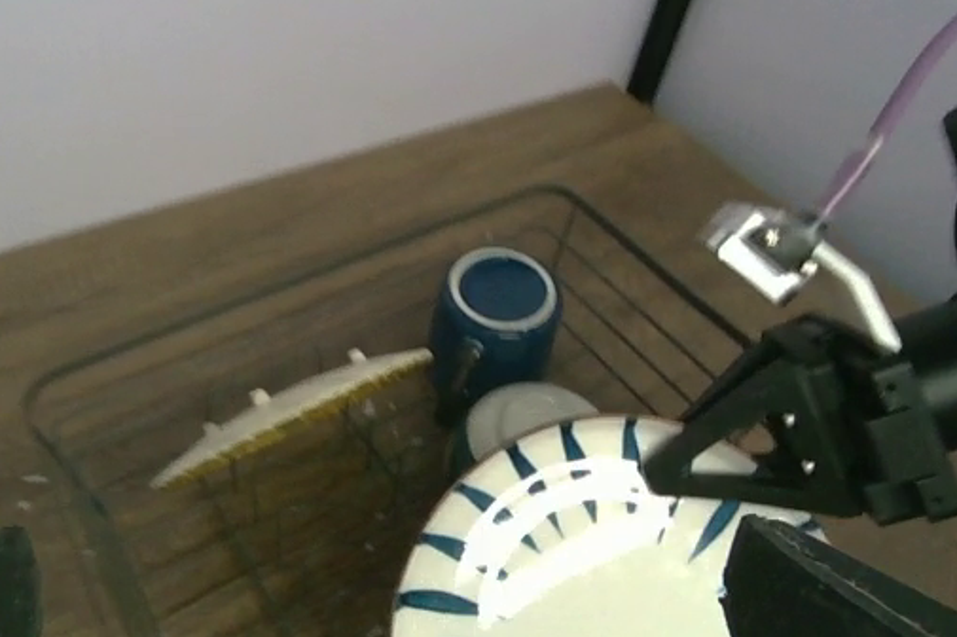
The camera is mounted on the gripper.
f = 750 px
**sideways and vertical correction to aim the gripper at the striped plate at [561, 615]? Give it in centimeters.**
8 cm right and 19 cm down.

**How far is the dark blue cup at [497, 311] laterally from where the fingertips are? Give it in centimeters.**
For the dark blue cup at [497, 311]: 8 cm right.

**Would the striped plate at [561, 615] remain out ahead of the end effector after it moves 8 cm forward? (yes/no)**
yes

